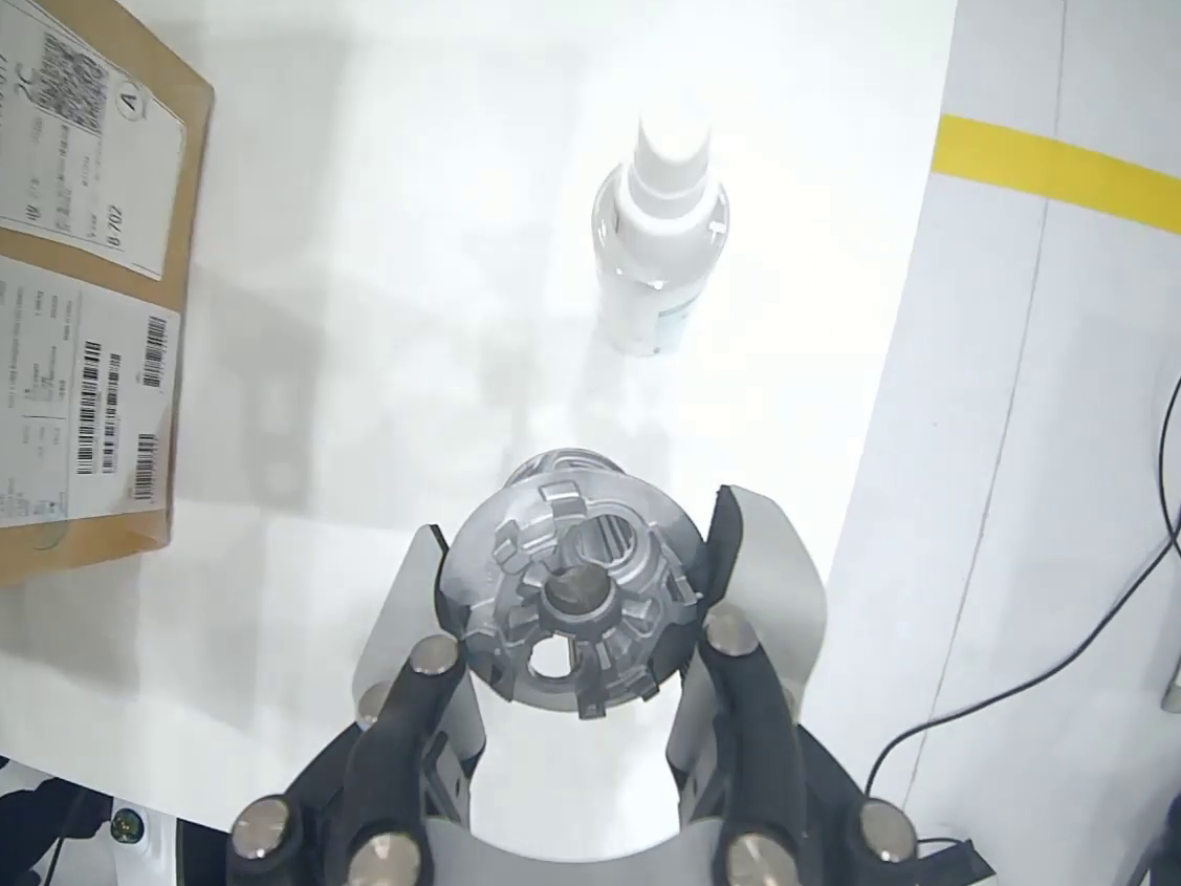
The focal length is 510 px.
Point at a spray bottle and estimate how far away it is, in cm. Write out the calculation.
Position in the image: (659, 256)
Edges: (594, 199), (718, 260)
Span in pixels = √((718 - 594)² + (260 - 199)²) = 138 px
True span ≈ 3.8 cm
Depth = focal length · true span / span in pixels = 510 · 3.8 / 138 = 14.0 cm
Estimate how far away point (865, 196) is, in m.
0.22
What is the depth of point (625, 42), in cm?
21.6
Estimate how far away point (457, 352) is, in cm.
24.0
